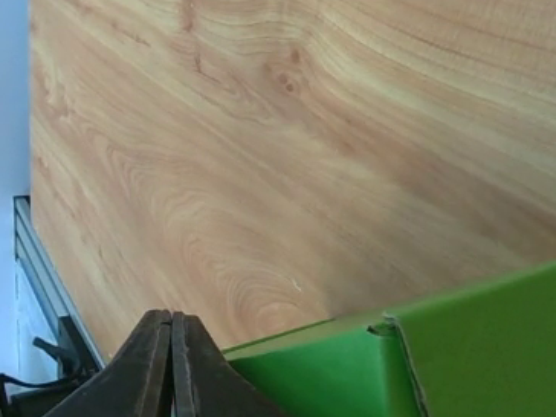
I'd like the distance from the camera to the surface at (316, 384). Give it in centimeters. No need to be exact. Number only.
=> 10
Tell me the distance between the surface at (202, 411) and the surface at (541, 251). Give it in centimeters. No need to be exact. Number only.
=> 11
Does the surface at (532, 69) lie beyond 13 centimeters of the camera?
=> Yep.
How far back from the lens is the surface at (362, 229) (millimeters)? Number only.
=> 221
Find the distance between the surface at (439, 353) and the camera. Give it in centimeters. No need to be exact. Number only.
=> 10
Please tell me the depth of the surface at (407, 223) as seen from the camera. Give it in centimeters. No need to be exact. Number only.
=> 20
